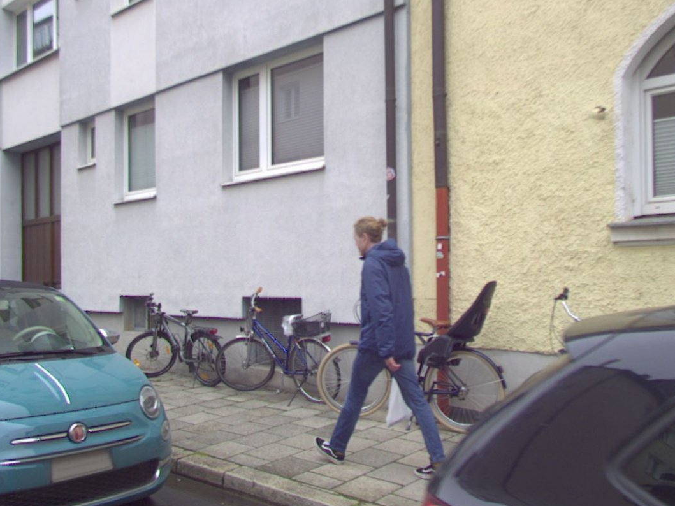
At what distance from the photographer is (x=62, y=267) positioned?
11.5 m

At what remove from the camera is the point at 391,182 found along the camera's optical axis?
6.27 meters

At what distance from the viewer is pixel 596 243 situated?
16.6ft

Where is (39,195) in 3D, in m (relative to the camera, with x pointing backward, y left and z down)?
(-12.30, 5.80, -1.09)

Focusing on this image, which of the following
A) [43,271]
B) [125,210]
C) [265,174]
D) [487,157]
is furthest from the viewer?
[43,271]

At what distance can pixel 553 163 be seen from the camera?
17.3ft

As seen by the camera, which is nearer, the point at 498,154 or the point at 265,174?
the point at 498,154

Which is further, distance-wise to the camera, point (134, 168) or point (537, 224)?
point (134, 168)

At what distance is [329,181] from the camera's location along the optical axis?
22.2ft

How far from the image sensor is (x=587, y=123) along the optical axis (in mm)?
5115

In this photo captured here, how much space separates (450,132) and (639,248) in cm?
194

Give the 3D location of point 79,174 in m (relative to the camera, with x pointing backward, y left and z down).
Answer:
(-10.21, 4.16, -1.22)

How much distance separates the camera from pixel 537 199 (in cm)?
535

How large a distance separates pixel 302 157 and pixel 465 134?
2220 mm

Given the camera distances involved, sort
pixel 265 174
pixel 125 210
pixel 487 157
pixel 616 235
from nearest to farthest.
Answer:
pixel 616 235 < pixel 487 157 < pixel 265 174 < pixel 125 210

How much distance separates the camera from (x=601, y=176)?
5.03 meters

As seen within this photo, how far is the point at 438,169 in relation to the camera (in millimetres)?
5875

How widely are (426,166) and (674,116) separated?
2077mm

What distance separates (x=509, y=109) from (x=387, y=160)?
128cm

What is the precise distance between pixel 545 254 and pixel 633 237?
691 mm

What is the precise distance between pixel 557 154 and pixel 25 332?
4324 mm

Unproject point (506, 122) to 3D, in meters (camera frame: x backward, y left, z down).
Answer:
(-5.57, -1.46, -1.10)

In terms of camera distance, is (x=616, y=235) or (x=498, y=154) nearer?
(x=616, y=235)
